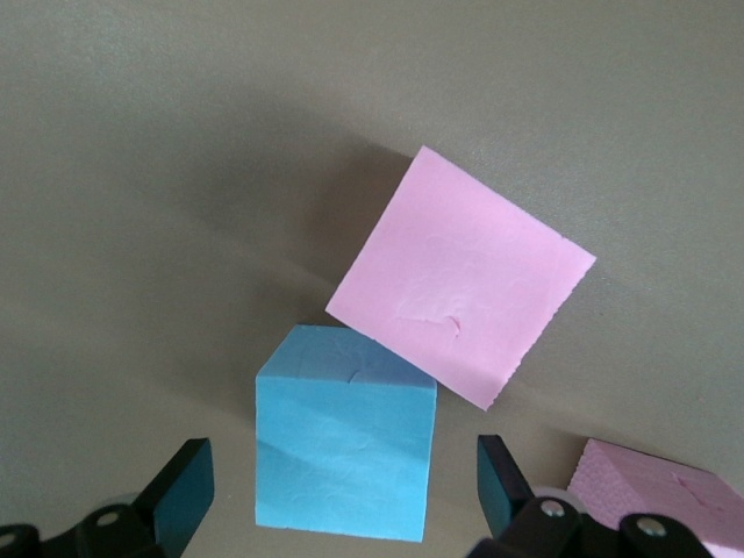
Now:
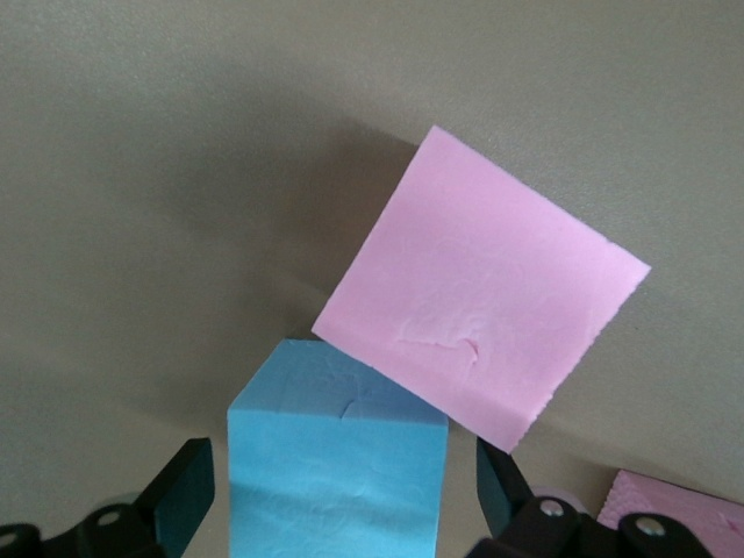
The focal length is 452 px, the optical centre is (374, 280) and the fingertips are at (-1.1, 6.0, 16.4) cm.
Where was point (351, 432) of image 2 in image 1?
[357, 395]
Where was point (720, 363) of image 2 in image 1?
[673, 344]
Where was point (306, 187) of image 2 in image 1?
[316, 193]
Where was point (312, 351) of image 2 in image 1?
[321, 334]
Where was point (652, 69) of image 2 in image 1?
[609, 93]
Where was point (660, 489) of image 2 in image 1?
[625, 456]
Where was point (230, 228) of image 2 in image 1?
[251, 228]
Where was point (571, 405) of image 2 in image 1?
[545, 381]
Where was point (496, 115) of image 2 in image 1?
[479, 132]
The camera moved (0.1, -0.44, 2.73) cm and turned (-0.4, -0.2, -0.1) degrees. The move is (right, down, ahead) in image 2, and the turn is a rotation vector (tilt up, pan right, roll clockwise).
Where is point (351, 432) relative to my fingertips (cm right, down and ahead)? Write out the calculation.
Match in image 1: (357, 395)
Lens distortion: small
Corrected for the turn = (357, 395) rotated by (0.4, 0.2, 0.1) degrees = (358, 392)
Disparity in y = 392 − 432 = -40 px
Pixels from centre = 392 − 280 = 112 px
Depth = (focal length × move down − pixels from centre × move ahead) / disparity = (452 × (-0.44) − 112 × 2.73) / (-40) = (-198.88 − 305.76) / (-40) = -504.64 / (-40) = 12.6 cm
Right of the camera = (x − centre x) × depth / focal length = (351 − 374) × 12.6 / 452 = -0.6 cm
Down from the camera = (y − centre y) × depth / focal length = (432 − 280) × 12.6 / 452 = 4.2 cm
Offset = (right, down, depth) − fingertips = (-0.6, 4.2, 12.6) − (-1.1, 6.0, 16.4) = (0.5, -1.8, -3.8) cm
Between the fingers? no
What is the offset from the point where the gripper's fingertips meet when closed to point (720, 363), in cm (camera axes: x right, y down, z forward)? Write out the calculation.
Match in image 1: (673, 344)
Lens distortion: small
Corrected for the turn = (673, 344) rotated by (0.4, 0.2, 0.1) degrees = (675, 341)
Disparity in x = 675 − 720 = -45 px
Pixels from centre = 675 − 374 = 301 px
Depth = (focal length × move right − pixels from centre × move ahead) / disparity = (452 × 0.1 − 301 × 2.73) / (-45) = (45.2 − 821.73) / (-45) = -776.53 / (-45) = 17.3 cm
Right of the camera ≈ 13.4 cm
Down from the camera ≈ 3.2 cm
Offset = (right, down, depth) − fingertips = (13.4, 3.2, 17.3) − (-1.1, 6.0, 16.4) = (14.5, -2.8, 0.9) cm
Between the fingers? no
